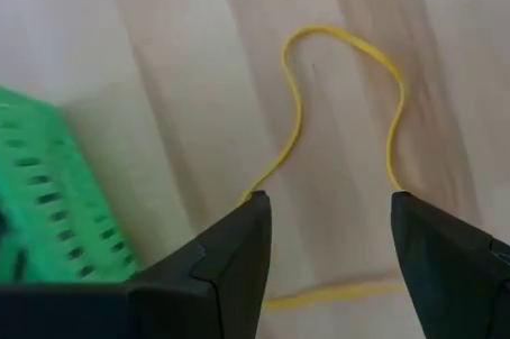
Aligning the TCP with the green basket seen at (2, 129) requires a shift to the left.
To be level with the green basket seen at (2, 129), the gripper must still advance 0.012 m.
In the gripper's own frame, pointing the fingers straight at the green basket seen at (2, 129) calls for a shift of 0.105 m left and 0.020 m up.
